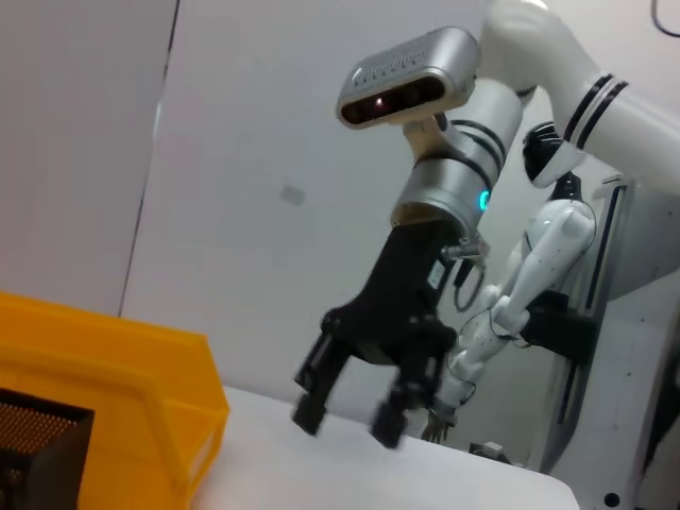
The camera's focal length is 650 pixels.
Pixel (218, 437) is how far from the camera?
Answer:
Pixel (218, 437) sits about 53.9 cm away.
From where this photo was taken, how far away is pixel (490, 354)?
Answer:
183.4 cm.
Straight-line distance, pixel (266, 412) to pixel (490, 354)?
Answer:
Roughly 119.9 cm.
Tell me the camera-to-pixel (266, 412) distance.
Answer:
It's about 75.9 cm away.
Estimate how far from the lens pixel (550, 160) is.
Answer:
194.0 cm or so.
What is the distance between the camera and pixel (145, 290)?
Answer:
The camera is 85.4 cm from pixel (145, 290).
